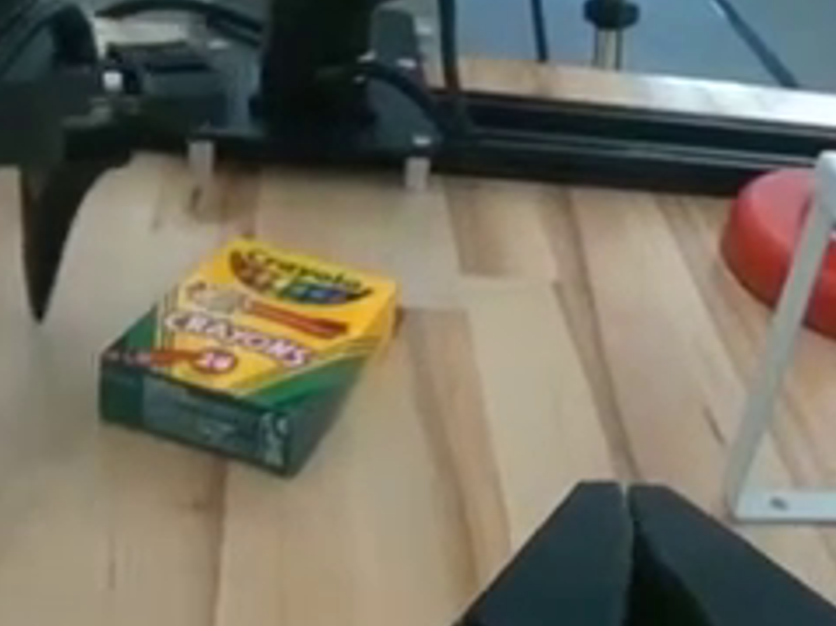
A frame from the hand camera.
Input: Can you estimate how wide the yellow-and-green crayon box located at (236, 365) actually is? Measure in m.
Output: 0.079m.
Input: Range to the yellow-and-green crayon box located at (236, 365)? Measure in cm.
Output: 38.8cm.
